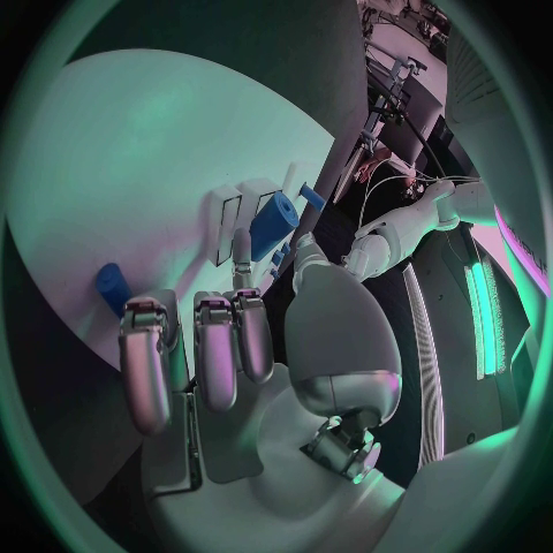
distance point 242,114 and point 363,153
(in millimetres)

1766 mm

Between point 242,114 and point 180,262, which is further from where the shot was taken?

Point 180,262

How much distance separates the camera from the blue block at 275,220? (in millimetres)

123 mm

